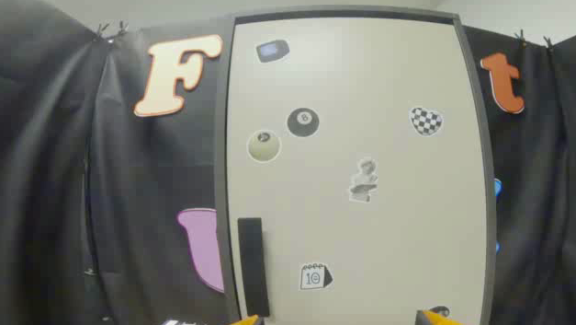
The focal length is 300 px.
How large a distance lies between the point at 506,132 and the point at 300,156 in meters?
0.897

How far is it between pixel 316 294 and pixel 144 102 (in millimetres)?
894

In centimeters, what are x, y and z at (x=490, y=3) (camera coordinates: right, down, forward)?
(115.0, -120.9, 130.2)

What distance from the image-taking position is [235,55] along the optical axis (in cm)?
45.2

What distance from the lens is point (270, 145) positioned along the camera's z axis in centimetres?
41.1

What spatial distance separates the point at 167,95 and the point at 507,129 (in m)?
1.187

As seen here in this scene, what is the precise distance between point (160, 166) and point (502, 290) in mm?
1284

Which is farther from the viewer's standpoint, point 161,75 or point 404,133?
point 161,75

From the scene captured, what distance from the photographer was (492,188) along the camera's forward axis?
0.360 meters

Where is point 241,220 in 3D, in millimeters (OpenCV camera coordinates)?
(-63, 85, 384)

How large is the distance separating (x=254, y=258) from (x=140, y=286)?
0.697 meters

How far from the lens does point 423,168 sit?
1.243ft

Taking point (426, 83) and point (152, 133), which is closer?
point (426, 83)

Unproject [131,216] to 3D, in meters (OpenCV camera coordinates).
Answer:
(-0.506, 0.176, 0.858)

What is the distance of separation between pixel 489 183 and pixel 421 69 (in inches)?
8.71

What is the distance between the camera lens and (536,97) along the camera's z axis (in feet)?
2.885

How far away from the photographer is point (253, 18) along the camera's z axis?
18.35 inches

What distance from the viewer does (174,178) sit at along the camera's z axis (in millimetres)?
880

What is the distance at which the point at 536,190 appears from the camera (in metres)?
0.829

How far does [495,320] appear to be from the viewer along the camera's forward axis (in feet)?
2.542

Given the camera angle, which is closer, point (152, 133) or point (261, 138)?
point (261, 138)
